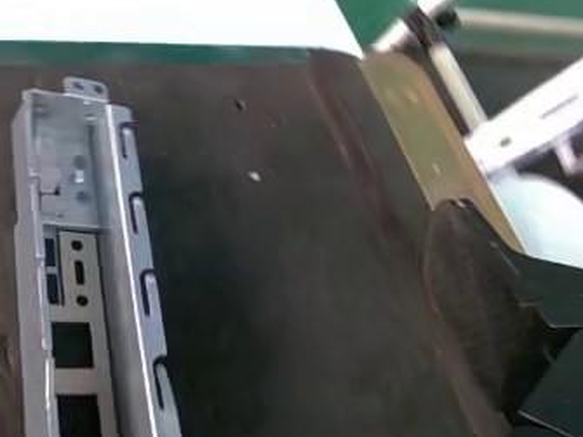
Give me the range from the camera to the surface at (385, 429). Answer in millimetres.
259 millimetres.
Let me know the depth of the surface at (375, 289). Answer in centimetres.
The depth is 28.7 centimetres.
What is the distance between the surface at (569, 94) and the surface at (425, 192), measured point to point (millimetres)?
~177 millimetres
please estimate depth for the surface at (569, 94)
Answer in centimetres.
45.7 centimetres.
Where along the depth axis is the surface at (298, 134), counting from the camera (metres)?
The camera is 0.309 metres from the surface at (298, 134).
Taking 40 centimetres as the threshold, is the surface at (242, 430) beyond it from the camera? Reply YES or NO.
NO
